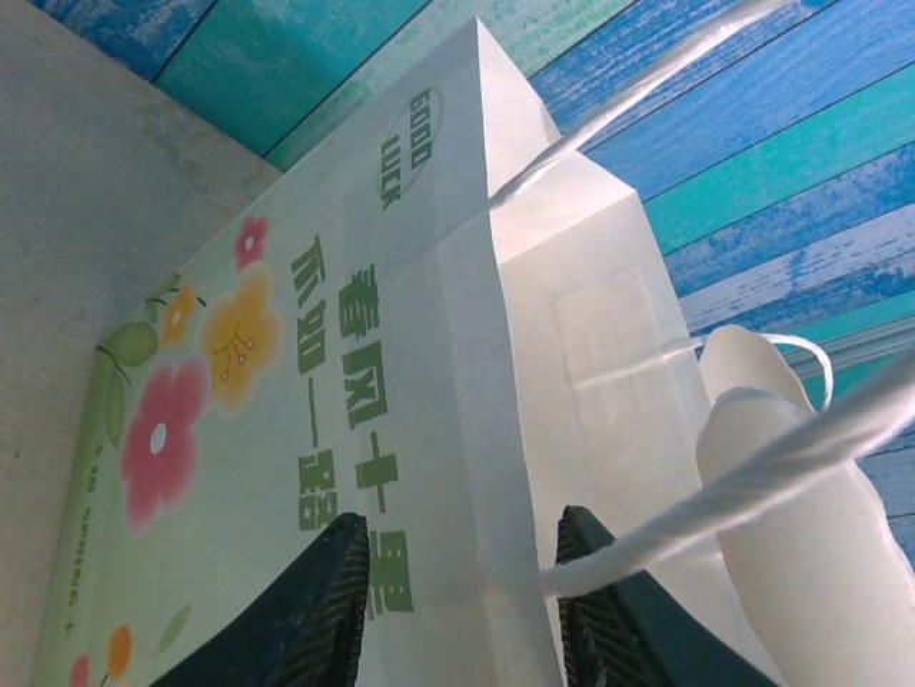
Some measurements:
> Tell me whether the bag at pixel column 398, row 354 is above or below the gripper axis in the wrist view, and how far. Give it in millimetres. Roughly is fine. Use a full sentence.
In the gripper frame, the vertical correction needed to align with the bag at pixel column 398, row 354 is 7 millimeters up.
> Estimate how much forward motion is left before the fingertips come level with the bag at pixel column 398, row 354. Give it in millimetres. Roughly is fine. Use a full sentence.
In the pointing direction, the distance still to close between the jaws and the bag at pixel column 398, row 354 is 53 millimeters.
